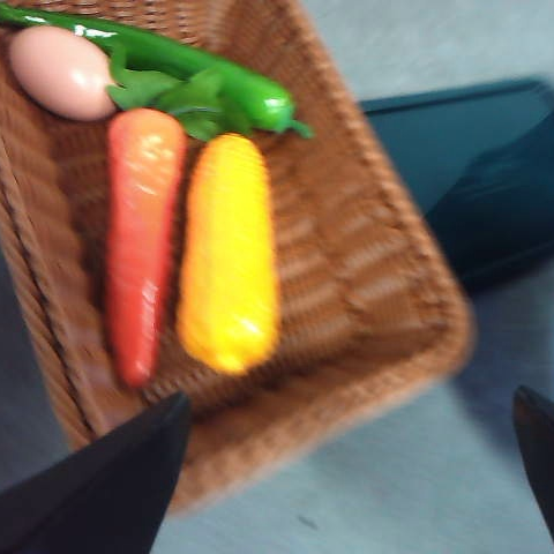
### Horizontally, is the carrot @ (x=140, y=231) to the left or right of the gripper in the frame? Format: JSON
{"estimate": "left"}

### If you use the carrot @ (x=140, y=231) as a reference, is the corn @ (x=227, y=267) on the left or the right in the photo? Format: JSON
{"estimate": "right"}

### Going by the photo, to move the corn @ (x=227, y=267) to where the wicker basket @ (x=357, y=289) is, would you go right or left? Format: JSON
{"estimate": "right"}

